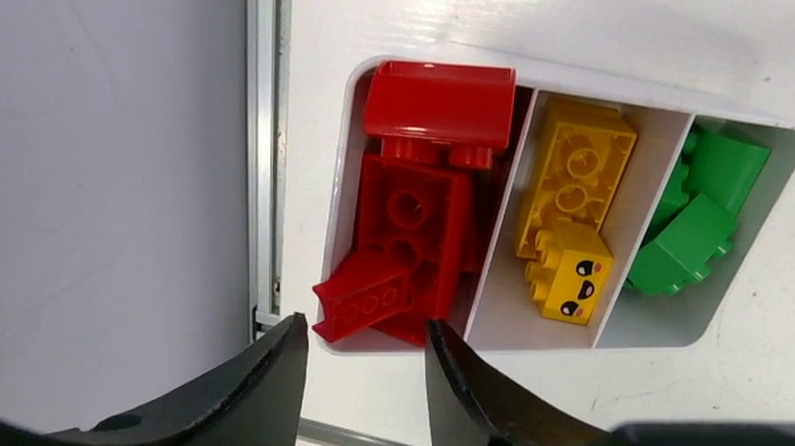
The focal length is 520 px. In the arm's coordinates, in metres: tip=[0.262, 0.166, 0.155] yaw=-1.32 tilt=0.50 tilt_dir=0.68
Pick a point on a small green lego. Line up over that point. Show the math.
Small green lego: at (671, 262)
Spot straight below the gripper: (377, 301)
Error right in the picture ≈ 0.100 m
Error up in the picture ≈ -0.003 m
Picture right, in the arm's axes = (cos(yaw), sin(yaw)) = (cos(-1.32), sin(-1.32)) = (0.248, -0.969)
Picture up, in the arm's axes = (-sin(yaw), cos(yaw)) = (0.969, 0.248)
Move = error right × picture right + error up × picture up = 0.100 × (0.248, -0.969) + (-0.003) × (0.969, 0.248) = (0.022, -0.098) m
Target = tip + move = (0.262, 0.166) + (0.022, -0.098) = (0.284, 0.068) m
Distance to move = √(0.022² + (-0.098)²) = 0.100 m
Already lined up (within 0.02 m)? 0.100 ≥ 0.02, so no
